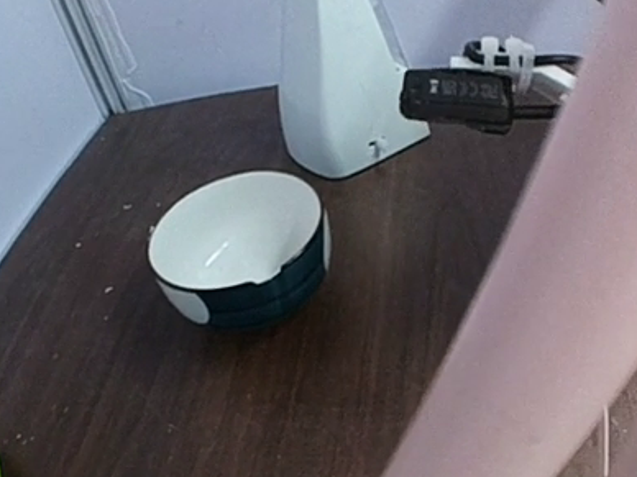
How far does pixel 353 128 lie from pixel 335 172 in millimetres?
40

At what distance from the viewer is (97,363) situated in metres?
0.357

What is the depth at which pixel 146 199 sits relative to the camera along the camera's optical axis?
19.91 inches

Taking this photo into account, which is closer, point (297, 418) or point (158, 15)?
point (297, 418)

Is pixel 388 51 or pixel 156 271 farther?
pixel 388 51

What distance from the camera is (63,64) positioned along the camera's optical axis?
0.639 meters

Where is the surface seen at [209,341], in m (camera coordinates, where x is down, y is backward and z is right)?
(0.067, -0.351, -0.071)

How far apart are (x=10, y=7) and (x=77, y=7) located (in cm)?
11.2

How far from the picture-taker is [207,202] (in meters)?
0.379

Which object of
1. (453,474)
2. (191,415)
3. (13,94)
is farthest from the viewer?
(13,94)

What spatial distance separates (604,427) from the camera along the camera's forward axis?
0.803 feet

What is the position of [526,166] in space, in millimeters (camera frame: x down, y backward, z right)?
(-62, -428, 168)

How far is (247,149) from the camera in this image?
53.2cm

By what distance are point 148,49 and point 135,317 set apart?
1.529 ft

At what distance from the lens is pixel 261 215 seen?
14.95 inches

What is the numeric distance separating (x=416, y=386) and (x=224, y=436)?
11.2 centimetres

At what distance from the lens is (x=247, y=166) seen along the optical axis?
0.507 m

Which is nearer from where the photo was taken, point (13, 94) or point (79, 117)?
point (13, 94)

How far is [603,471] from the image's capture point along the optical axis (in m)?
0.229

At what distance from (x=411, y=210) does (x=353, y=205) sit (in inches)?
1.82

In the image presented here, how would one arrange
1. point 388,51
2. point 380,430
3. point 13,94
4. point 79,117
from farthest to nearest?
1. point 79,117
2. point 13,94
3. point 388,51
4. point 380,430

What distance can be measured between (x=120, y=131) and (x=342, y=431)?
1.637ft

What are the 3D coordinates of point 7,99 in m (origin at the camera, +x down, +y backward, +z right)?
(-0.166, -0.541, -0.344)
